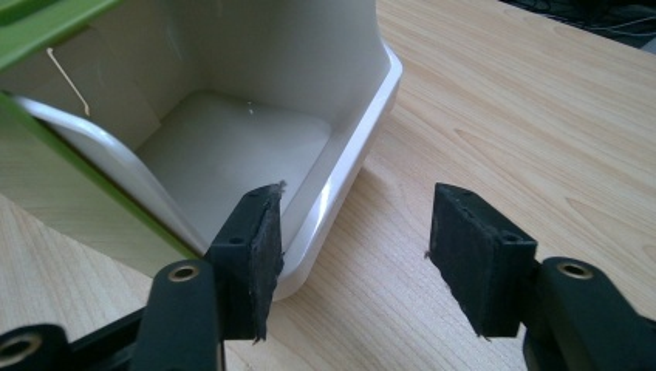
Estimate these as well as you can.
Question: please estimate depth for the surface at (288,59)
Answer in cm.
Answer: 19.8 centimetres

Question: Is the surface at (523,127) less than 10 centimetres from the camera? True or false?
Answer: false

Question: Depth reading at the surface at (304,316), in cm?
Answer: 15.6 centimetres

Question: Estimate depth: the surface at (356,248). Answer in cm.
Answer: 17.6 centimetres

